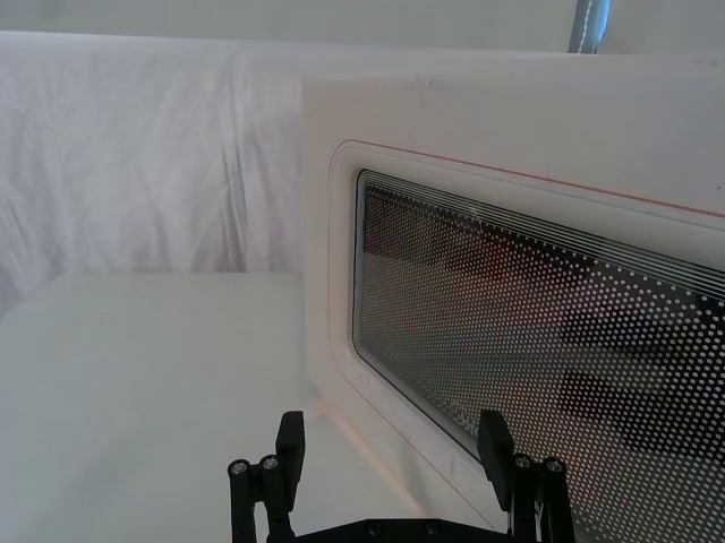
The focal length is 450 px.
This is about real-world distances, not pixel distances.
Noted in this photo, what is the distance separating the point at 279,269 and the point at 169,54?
0.337 m

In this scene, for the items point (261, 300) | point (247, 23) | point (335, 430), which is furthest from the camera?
point (247, 23)

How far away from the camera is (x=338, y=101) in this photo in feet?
0.863

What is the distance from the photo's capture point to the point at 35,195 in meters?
0.645

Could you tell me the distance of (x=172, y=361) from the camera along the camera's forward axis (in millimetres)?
431

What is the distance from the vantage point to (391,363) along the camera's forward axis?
0.929 ft

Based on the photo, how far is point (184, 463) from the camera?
1.033ft

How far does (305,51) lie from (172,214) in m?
0.305

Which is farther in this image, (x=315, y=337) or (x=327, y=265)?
(x=315, y=337)

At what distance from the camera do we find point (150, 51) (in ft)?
1.948

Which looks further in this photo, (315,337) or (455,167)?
(315,337)

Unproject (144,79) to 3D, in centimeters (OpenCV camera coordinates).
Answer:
(-30.0, -26.2, 60.3)

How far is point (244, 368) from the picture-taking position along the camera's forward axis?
423mm

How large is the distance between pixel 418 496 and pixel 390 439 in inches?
1.49

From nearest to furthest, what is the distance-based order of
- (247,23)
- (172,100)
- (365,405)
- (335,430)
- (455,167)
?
(455,167)
(365,405)
(335,430)
(172,100)
(247,23)

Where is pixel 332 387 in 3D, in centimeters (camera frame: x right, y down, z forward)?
(-2.6, 8.9, 34.7)

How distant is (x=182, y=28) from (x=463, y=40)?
50.1 centimetres

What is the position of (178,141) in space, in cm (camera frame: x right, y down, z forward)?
(-26.6, -18.6, 63.5)

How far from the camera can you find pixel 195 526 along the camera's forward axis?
0.882 feet

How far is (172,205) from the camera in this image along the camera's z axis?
2.184 feet

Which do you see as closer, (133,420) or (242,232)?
(133,420)

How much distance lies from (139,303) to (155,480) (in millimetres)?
298

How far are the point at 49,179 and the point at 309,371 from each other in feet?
1.752
